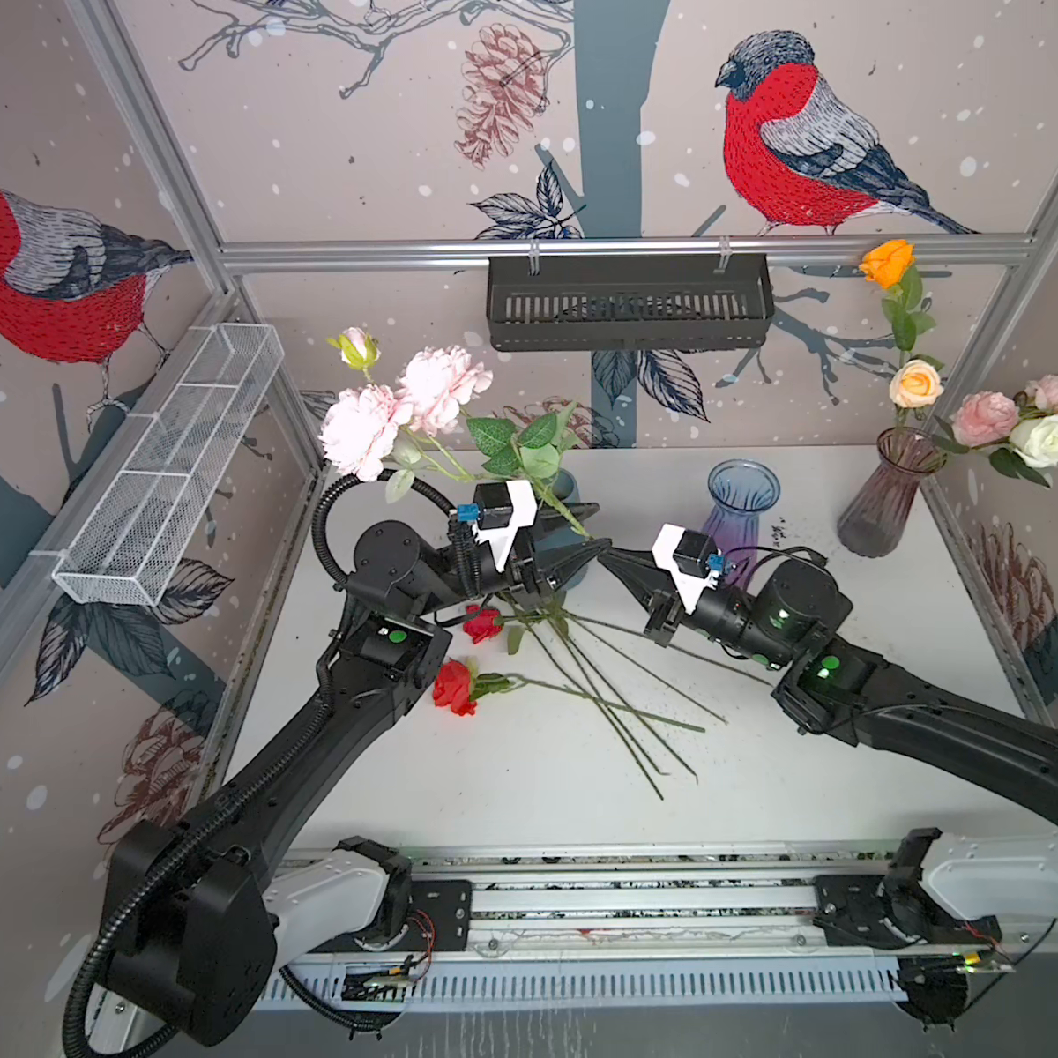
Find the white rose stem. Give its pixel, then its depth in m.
(1037, 443), 0.668 m
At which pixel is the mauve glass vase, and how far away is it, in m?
(871, 524), 1.062 m
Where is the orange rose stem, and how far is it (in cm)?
(888, 263), 90.5 cm
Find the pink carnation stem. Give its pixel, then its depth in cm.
(987, 418), 82.9 cm
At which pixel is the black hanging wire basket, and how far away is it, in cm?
(571, 308), 109.6 cm
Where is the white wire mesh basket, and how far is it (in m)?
(215, 380), 0.919 m
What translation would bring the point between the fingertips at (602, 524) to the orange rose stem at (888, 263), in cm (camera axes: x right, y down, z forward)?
41.0, -36.2, 27.9
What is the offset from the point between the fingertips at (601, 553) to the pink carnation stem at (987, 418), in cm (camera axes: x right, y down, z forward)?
50.2, -16.2, 17.5
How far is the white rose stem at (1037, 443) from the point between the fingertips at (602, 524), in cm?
46.3
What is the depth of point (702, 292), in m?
0.981
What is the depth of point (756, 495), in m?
0.938
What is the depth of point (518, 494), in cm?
54.0
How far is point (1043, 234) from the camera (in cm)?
93.2
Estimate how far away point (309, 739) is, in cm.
48.4
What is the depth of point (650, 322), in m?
1.088
